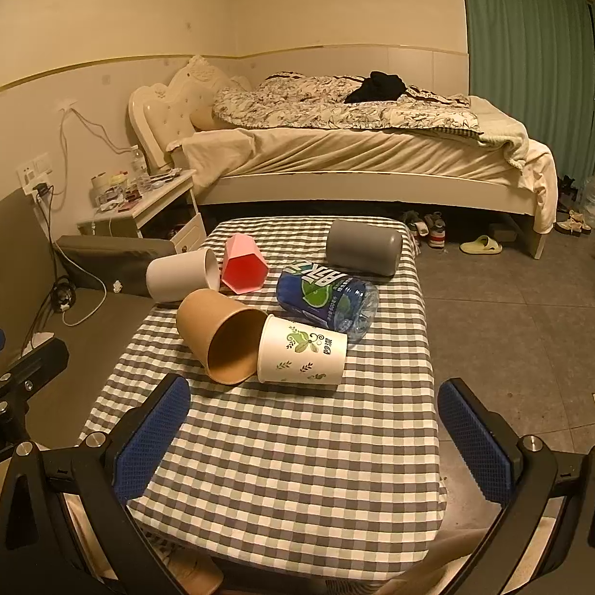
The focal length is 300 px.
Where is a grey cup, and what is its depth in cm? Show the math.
Location: (364, 247)
Endpoints: (327, 240), (400, 254)
Apparent size = √((400 − 327)² + (254 − 240)²) = 74 px
Actual size ≈ 10.6 cm
Distance = focal length × actual size / apparent size = 300 × 10.6 / 74 = 43.0 cm
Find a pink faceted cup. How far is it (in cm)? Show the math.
Location: (244, 264)
Endpoints: (223, 261), (268, 267)
Apparent size = √((268 − 223)² + (267 − 261)²) = 45 px
Actual size ≈ 6.4 cm
Distance = focal length × actual size / apparent size = 300 × 6.4 / 45 = 42.7 cm
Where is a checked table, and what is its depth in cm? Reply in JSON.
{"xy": [296, 450], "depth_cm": 24.8}
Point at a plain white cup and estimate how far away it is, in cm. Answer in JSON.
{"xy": [183, 276], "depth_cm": 38.7}
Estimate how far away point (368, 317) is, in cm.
35.1
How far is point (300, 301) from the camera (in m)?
0.341
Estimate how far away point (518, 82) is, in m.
1.743
